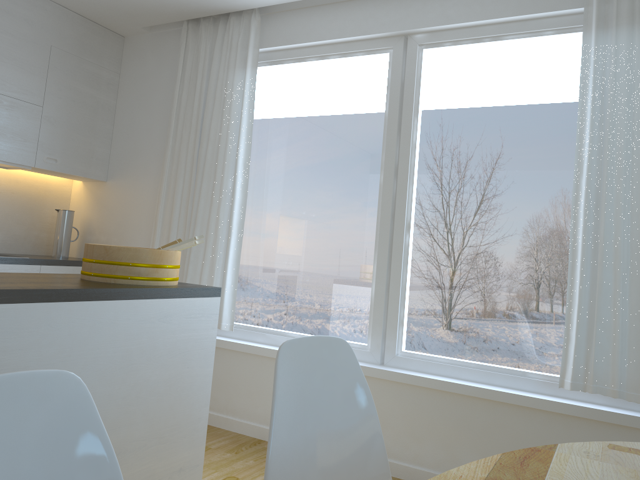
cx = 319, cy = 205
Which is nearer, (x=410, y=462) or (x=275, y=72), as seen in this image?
(x=410, y=462)

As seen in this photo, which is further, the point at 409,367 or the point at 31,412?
the point at 409,367

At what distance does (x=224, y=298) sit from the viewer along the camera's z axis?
11.4 feet

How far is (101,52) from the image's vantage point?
4164 millimetres

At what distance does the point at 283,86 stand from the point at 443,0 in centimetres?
115

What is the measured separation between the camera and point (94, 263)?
2090mm

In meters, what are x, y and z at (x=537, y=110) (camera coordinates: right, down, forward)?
(1.14, -0.49, 2.90)

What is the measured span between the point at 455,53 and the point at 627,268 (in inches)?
57.6

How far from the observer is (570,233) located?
264 cm

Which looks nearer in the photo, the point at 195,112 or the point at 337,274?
the point at 337,274

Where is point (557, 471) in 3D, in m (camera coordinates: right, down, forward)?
(0.47, 0.53, 1.10)

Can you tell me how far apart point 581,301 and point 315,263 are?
1509 mm

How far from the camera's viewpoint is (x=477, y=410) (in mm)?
2764

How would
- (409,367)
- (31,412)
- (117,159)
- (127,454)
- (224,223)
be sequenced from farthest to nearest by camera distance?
(117,159) > (224,223) > (409,367) > (127,454) > (31,412)

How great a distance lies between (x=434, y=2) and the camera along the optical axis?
3.15 m

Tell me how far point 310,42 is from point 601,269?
7.01 ft

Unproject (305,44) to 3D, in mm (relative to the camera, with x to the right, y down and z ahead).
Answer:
(-90, -1032, 3557)

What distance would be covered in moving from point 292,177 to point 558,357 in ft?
6.05

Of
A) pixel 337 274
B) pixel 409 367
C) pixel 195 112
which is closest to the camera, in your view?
pixel 409 367

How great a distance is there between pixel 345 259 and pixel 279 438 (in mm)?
2039

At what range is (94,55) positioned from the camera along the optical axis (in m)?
4.11

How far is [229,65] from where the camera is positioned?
12.1 feet

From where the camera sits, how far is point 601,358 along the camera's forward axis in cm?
244
